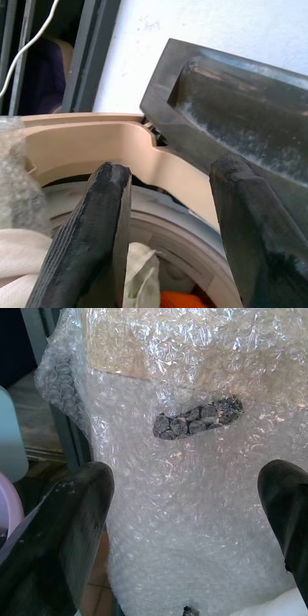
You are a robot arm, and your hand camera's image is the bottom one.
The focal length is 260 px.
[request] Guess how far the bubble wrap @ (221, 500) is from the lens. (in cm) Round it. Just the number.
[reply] 19
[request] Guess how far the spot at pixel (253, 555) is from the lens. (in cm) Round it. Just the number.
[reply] 21
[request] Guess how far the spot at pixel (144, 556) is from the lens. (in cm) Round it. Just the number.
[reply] 27
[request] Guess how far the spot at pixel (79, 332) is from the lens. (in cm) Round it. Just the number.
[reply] 16
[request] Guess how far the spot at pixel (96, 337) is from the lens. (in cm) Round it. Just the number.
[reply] 16
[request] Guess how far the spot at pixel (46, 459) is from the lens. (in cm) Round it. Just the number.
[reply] 111
